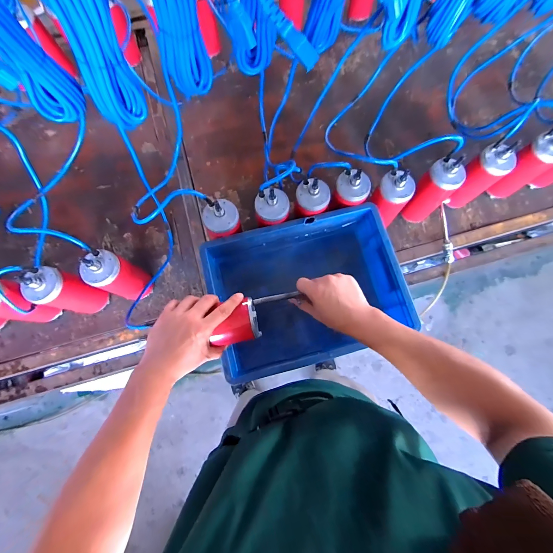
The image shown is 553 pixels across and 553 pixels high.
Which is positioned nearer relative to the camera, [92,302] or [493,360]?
[92,302]

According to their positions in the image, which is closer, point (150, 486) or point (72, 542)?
point (72, 542)

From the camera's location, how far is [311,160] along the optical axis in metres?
0.766

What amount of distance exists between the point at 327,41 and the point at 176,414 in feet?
4.865

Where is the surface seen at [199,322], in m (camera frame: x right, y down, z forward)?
(-0.125, 0.074, 0.438)

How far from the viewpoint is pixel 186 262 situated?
72.0 cm

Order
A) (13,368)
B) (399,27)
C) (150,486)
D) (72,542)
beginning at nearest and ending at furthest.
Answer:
1. (72,542)
2. (399,27)
3. (13,368)
4. (150,486)

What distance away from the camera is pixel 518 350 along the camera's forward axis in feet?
4.625

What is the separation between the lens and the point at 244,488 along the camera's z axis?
0.278 meters

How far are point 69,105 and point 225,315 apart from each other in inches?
16.66

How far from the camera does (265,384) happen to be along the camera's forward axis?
1354 mm

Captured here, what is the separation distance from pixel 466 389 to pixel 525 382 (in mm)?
1584

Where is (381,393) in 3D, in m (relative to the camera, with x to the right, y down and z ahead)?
(0.509, 0.566, 1.314)

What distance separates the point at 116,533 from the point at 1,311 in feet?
2.007

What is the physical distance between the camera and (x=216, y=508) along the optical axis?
0.263 m

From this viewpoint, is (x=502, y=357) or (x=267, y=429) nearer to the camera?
(x=267, y=429)

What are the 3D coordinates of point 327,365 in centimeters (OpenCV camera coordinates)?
(25.7, 45.4, 137.6)

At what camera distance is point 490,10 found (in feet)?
1.607

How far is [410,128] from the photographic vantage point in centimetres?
82.5

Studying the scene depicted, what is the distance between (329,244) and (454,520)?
548 millimetres

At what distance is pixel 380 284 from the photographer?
2.079 ft

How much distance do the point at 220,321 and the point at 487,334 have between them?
1553 mm

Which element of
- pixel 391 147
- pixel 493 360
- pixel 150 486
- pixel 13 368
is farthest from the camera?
pixel 493 360
